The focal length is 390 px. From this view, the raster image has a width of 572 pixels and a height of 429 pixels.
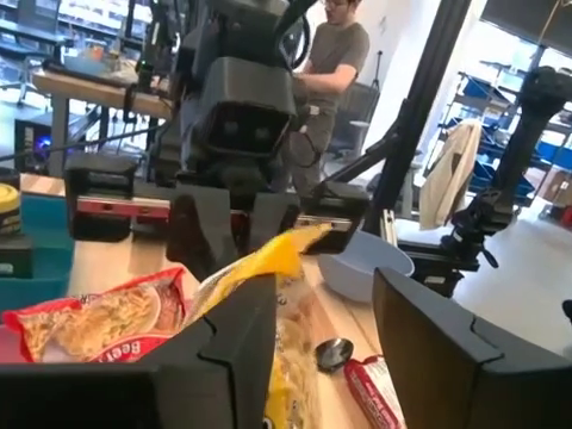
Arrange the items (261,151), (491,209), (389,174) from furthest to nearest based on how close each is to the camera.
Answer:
(491,209) > (389,174) > (261,151)

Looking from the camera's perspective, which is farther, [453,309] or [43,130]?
[43,130]

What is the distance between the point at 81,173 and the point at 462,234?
0.765m

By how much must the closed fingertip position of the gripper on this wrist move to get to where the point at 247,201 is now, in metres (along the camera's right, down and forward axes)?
(-0.037, -0.028, 0.132)

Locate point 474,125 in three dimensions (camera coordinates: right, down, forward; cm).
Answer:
(116.6, -54.7, 234.8)

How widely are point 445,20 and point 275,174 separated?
19.23 inches

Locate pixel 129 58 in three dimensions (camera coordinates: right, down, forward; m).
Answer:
(-0.848, -0.843, 2.111)

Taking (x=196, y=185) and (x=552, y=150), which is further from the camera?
(x=552, y=150)

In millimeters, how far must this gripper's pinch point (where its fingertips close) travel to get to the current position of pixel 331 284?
472

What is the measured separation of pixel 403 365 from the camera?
85mm

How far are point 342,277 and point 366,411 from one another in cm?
20.2

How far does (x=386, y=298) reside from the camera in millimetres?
94

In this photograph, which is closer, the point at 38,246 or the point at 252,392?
the point at 252,392

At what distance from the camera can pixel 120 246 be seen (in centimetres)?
56.7

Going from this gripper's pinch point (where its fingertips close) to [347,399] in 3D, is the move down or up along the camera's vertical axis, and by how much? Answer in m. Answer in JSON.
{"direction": "down", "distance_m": 0.174}

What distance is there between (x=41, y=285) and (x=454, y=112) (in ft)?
16.602

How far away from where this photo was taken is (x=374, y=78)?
416.9cm

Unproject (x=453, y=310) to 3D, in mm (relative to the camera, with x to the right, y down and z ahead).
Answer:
(34, 19, 77)

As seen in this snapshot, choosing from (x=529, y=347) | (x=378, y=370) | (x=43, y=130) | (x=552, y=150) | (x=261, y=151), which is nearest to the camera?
(x=529, y=347)

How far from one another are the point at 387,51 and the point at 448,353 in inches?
176.89

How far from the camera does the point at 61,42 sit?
11.740 ft

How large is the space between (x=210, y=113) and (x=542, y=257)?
177.20 inches

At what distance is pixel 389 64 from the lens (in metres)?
4.105

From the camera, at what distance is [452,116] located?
15.363 ft

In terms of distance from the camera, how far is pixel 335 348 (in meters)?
0.441

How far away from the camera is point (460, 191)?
7.615 feet

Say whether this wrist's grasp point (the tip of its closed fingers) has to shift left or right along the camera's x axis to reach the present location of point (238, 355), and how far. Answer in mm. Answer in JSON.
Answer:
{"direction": "left", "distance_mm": 20}
